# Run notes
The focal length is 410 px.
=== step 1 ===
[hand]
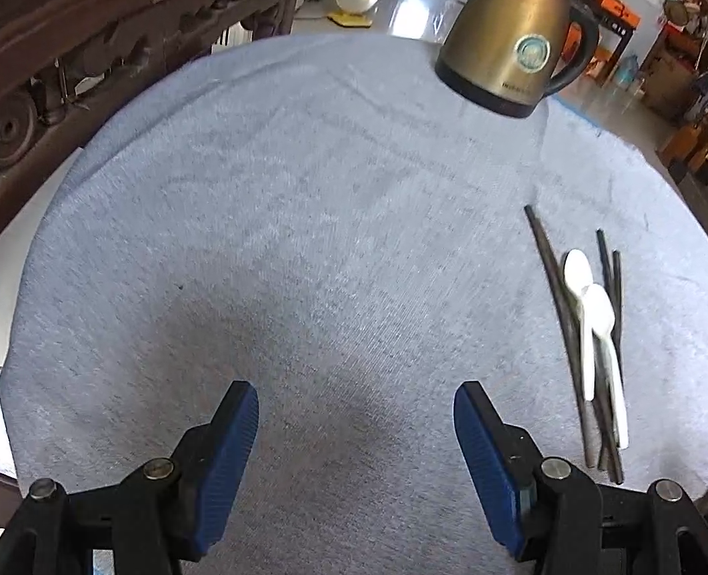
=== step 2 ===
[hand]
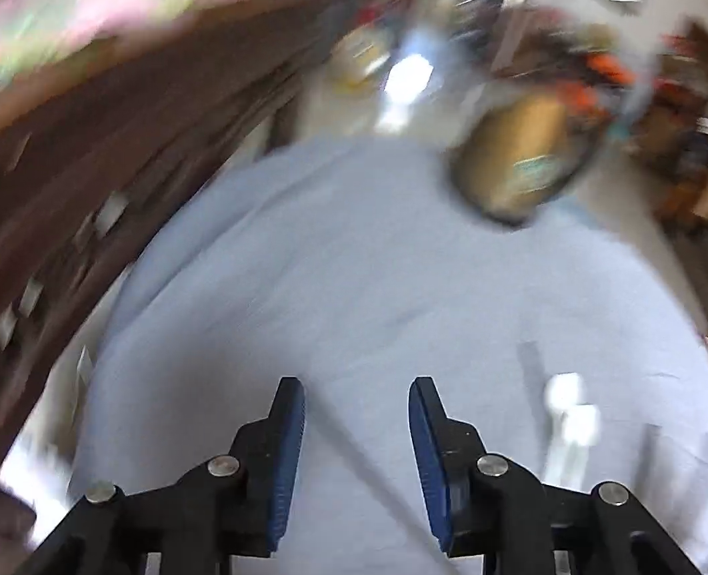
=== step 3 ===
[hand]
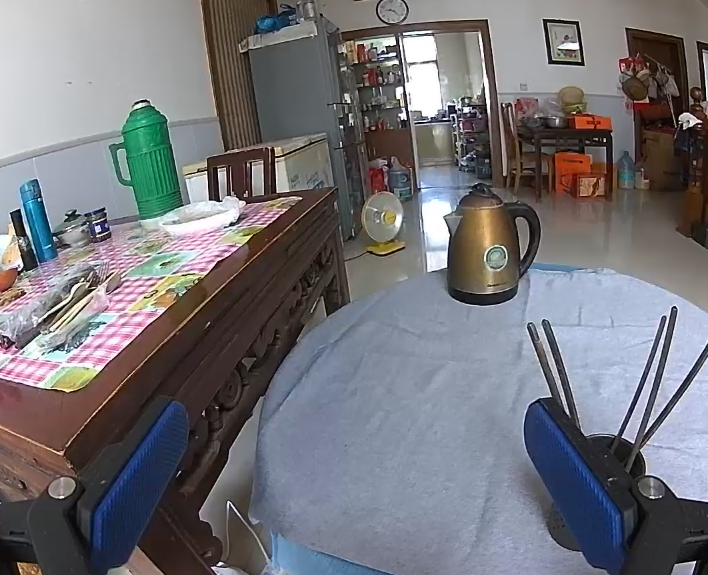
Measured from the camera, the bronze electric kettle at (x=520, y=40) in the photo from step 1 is 41 centimetres away.
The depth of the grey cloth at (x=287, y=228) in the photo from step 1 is 28 centimetres.
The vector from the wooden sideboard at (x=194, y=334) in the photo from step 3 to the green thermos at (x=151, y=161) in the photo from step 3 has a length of 66 centimetres.
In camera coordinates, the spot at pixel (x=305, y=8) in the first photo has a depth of 215 centimetres.
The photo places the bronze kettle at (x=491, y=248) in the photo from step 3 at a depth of 76 centimetres.
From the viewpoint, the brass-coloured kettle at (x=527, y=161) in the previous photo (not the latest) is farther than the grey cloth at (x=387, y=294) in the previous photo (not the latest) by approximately 8 centimetres.
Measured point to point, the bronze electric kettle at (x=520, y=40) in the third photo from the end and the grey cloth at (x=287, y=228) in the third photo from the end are 39 centimetres apart.
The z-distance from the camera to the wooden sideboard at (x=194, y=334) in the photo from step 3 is 45 centimetres.
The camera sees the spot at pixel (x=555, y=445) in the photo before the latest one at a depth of 33 centimetres.
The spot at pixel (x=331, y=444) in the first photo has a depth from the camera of 20 centimetres.
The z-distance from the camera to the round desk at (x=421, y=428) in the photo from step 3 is 51 centimetres.
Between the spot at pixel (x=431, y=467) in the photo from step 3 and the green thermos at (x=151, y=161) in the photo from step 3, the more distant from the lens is the green thermos at (x=151, y=161) in the photo from step 3.
